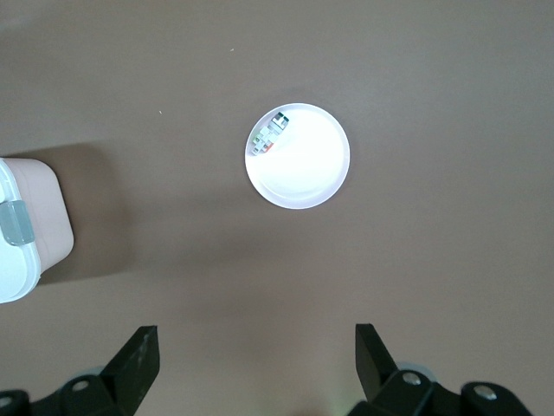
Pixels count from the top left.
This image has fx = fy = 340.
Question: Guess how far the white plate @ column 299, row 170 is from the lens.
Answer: Around 60.5 cm.

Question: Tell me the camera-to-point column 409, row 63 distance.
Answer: Around 56.8 cm.

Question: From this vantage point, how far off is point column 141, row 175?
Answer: Around 62.1 cm.

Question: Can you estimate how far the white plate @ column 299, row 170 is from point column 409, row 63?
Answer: Around 26.0 cm.

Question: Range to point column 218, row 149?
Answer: Around 60.7 cm.

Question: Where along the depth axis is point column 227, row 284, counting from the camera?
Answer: Around 65.4 cm.

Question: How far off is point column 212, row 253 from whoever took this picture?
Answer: Around 64.4 cm.

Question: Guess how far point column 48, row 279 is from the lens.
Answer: Around 66.7 cm.

